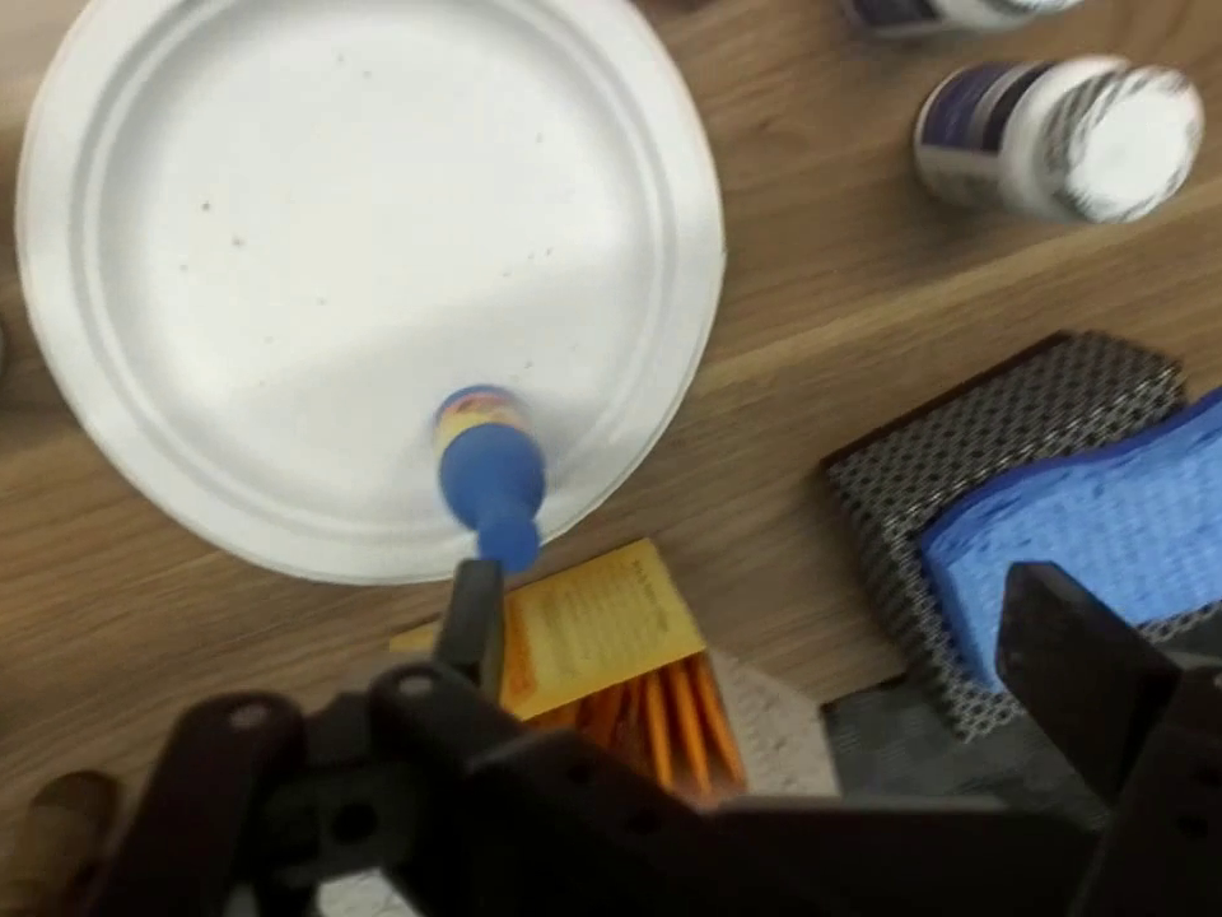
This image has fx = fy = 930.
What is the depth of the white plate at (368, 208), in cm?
29.5
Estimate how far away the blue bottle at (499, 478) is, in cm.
28.0
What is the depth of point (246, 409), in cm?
32.6
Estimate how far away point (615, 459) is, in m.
0.339
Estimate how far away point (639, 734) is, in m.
0.318
